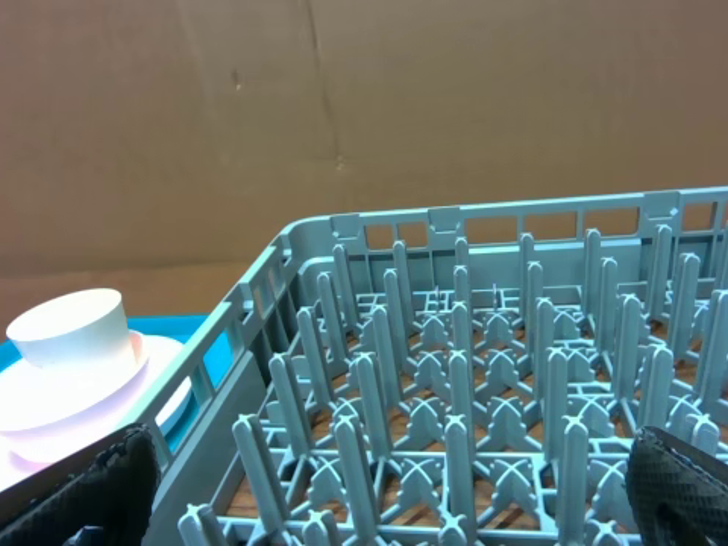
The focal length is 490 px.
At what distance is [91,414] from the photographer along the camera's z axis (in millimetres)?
344

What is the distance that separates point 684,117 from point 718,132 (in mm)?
39

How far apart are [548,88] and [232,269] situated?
1.447ft

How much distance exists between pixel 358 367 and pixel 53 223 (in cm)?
61.4

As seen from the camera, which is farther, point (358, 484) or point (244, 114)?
point (244, 114)

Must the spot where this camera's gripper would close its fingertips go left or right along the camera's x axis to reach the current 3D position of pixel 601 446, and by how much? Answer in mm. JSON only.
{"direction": "right", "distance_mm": 138}

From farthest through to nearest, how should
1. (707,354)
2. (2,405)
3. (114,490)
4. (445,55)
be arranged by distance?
1. (445,55)
2. (2,405)
3. (707,354)
4. (114,490)

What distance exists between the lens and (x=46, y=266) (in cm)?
75.2

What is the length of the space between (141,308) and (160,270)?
0.364 ft

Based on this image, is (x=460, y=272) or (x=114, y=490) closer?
(x=114, y=490)

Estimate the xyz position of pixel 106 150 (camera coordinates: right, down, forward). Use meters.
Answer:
(-0.327, -0.156, 0.642)

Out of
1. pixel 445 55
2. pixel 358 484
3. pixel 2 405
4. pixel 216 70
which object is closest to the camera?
pixel 358 484

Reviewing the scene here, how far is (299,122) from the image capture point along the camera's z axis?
572 mm

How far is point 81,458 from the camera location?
0.079 metres

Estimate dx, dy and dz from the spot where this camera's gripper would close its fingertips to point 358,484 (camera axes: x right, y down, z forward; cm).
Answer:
(-0.7, 7.1, 15.0)

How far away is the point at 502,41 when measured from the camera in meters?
0.492

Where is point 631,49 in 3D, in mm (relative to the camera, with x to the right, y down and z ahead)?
(267, -223, 471)

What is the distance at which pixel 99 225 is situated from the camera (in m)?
0.698

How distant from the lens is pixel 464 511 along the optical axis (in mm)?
243

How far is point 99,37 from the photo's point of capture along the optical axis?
575 millimetres

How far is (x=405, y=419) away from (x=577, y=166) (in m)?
0.350

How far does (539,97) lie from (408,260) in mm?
227

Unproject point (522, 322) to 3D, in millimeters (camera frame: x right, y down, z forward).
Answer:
(138, 43, 421)

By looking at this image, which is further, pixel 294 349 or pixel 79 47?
pixel 79 47

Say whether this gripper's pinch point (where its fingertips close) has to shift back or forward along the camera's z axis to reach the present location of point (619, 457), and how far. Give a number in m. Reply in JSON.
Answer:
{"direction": "forward", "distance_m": 0.180}

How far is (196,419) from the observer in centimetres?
29.9

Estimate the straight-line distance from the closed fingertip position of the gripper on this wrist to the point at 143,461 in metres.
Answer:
0.046
